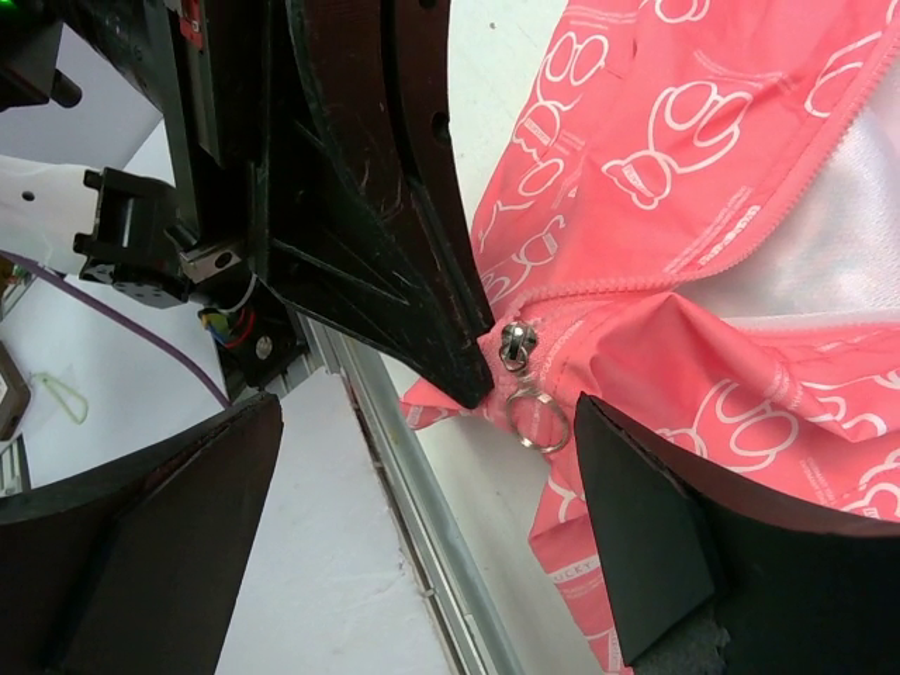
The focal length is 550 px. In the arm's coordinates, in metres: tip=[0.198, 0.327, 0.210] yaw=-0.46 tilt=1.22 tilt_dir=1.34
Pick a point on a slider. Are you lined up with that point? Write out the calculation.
Slider: pixel (518, 343)
Spot straight below the gripper: (485, 421)
Gap right in the image ≈ 0.016 m
Gap up in the image ≈ 0.022 m
Image right, in the arm's axes = (cos(yaw), sin(yaw)) = (cos(-0.46), sin(-0.46)) = (0.896, -0.444)
Image up, in the arm's axes = (-sin(yaw), cos(yaw)) = (0.444, 0.896)
Move = gap right * image right + gap up * image up = 0.016 * (0.896, -0.444) + 0.022 * (0.444, 0.896) = (0.024, 0.013) m
Target = tip + move = (0.198, 0.327) + (0.024, 0.013) = (0.222, 0.340) m
Length of the move = sqrt(0.024^2 + 0.013^2) = 0.027 m
Lined up (within 0.02 m)? 0.027 >= 0.02, so no
